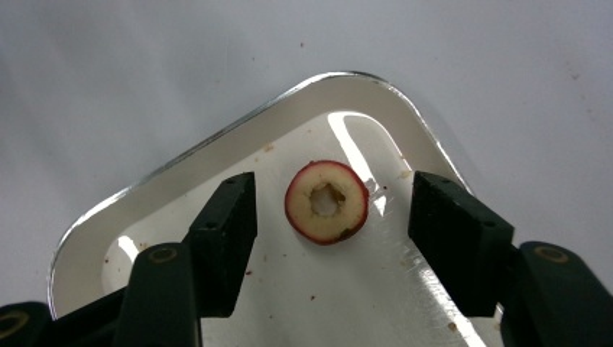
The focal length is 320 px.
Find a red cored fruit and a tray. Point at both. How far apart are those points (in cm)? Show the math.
Red cored fruit: at (326, 195), depth: about 10.9 cm
Tray: at (352, 292), depth: about 11.9 cm
Offset across the image: about 3.9 cm
Depth offset = 11.9 - 10.9 = 1.0 cm
Straight-line distance = sqrt(offset across the image^2 + depth offset^2) = sqrt(3.9^2 + 1.0^2) = 4.0 cm
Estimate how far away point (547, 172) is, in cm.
12.0
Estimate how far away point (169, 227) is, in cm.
12.9
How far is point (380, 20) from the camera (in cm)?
13.4
